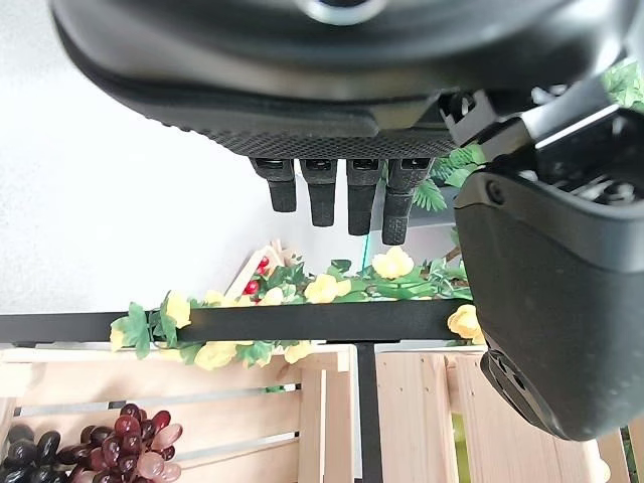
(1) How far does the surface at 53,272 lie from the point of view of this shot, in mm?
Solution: 640 millimeters
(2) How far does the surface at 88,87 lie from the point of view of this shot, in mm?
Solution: 741 millimeters
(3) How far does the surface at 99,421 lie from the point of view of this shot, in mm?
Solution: 344 millimeters
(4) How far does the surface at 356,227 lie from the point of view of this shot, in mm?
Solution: 175 millimeters
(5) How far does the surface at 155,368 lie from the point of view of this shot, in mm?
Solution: 385 millimeters
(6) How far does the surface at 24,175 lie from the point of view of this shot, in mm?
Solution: 607 millimeters
